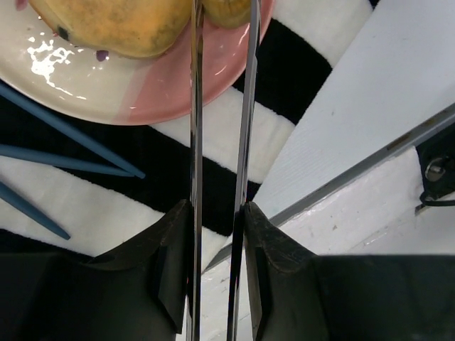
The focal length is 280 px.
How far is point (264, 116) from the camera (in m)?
0.235
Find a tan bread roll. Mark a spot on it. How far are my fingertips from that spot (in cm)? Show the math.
Where the fingertips would meet: pixel (218, 204), depth ≈ 14.9 cm
Tan bread roll: pixel (226, 13), depth ≈ 17.9 cm
Forward = object depth − fingertip depth = 17.9 − 14.9 = 3.0 cm
Right of the fingertips ≈ 0.4 cm
Down from the fingertips ≈ -12.0 cm
Straight-line distance = √(forward² + right² + down²) = √(3.0² + 0.4² + (-12.0)²) = 12.4 cm
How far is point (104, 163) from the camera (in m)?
0.211
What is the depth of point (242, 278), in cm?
30.0
